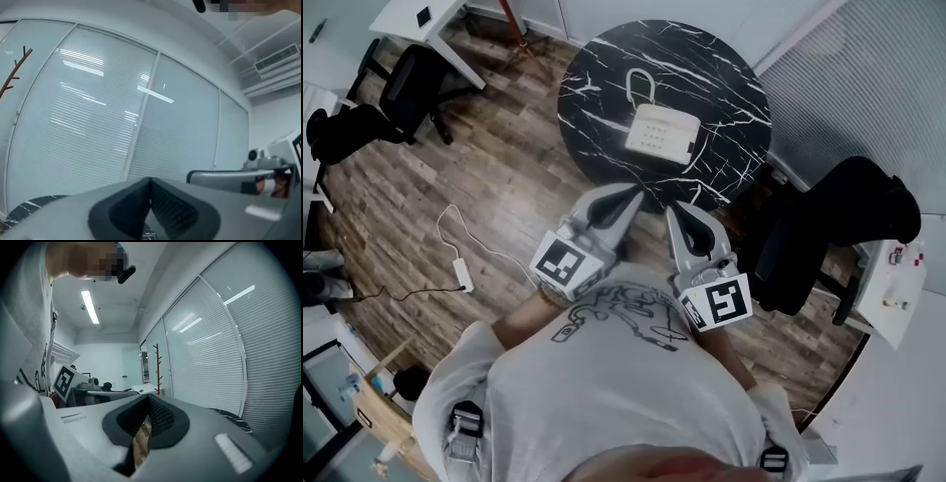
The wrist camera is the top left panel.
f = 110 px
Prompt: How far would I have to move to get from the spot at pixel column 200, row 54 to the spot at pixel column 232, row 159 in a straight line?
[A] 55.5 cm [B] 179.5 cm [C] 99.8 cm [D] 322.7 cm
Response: B

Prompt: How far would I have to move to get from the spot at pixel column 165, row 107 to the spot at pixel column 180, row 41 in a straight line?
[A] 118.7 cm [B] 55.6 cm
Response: A

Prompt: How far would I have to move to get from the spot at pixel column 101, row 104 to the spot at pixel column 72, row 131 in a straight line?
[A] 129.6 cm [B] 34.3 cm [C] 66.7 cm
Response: B

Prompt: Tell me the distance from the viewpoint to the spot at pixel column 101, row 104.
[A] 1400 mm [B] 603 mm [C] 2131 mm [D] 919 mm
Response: D

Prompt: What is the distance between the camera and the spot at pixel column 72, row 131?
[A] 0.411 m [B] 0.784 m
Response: B

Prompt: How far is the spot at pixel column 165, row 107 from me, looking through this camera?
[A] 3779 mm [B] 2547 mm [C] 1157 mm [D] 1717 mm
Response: C

